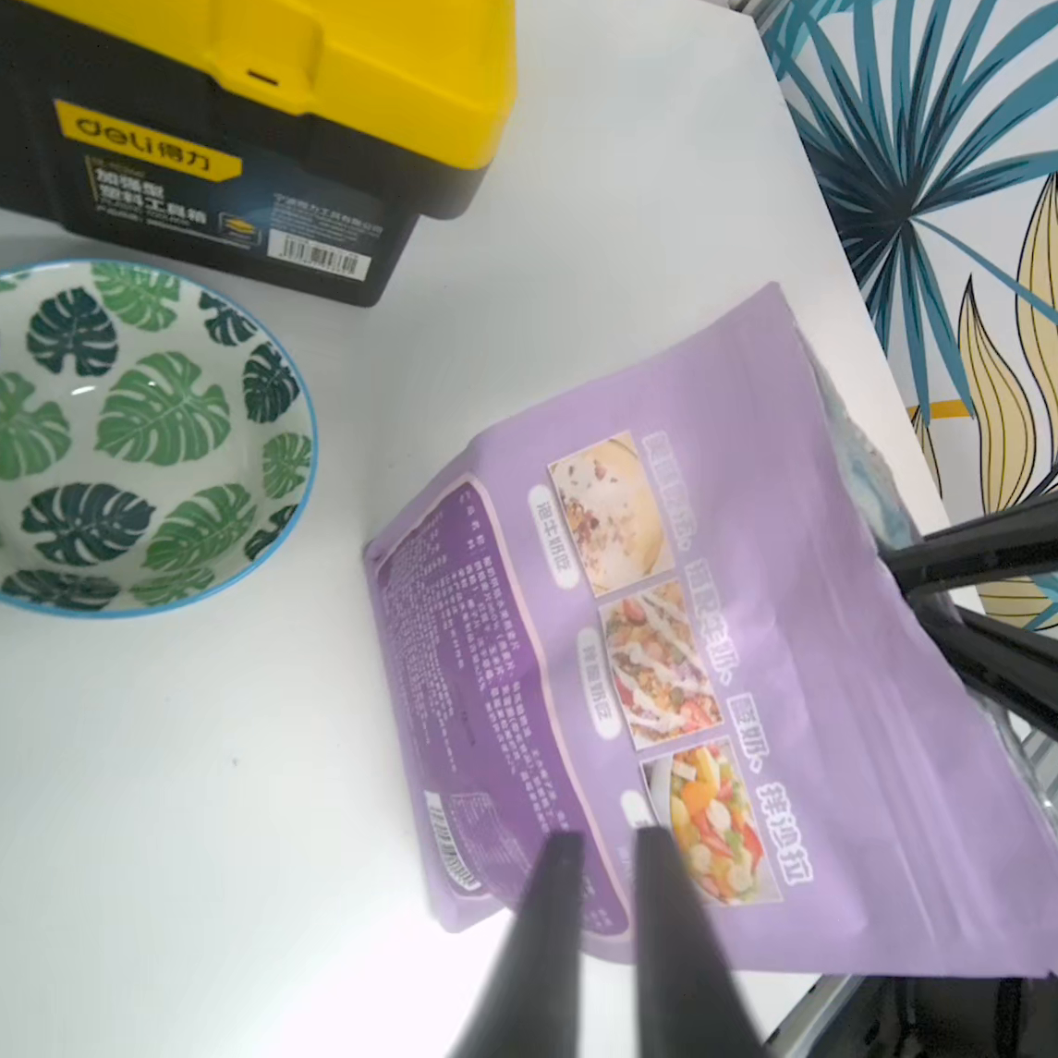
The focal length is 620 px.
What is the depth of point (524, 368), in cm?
37.7
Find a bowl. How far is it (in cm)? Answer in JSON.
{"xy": [92, 424], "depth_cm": 24.8}
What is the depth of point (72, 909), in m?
0.216
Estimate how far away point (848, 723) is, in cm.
15.6
